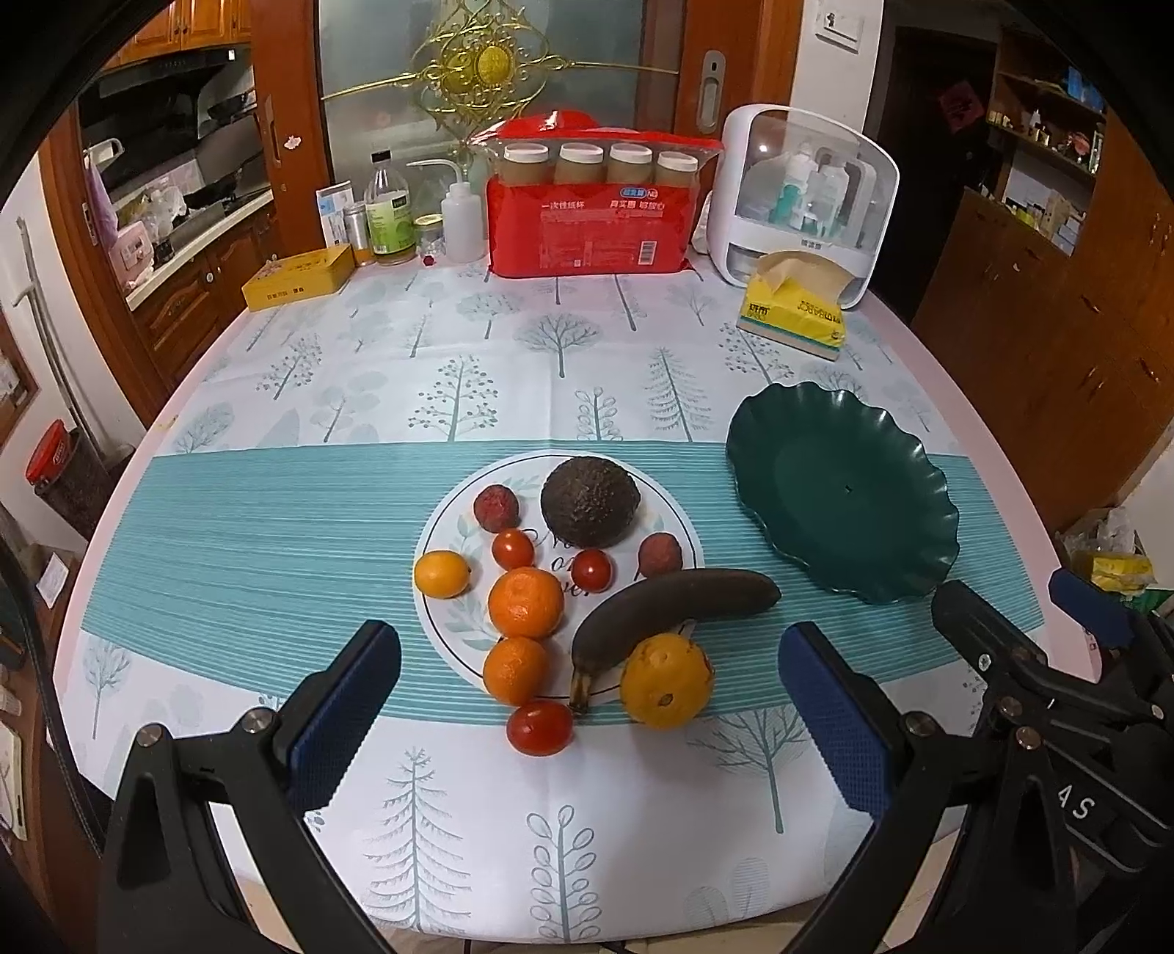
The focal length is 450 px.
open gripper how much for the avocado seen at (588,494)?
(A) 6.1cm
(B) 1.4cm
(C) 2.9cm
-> A
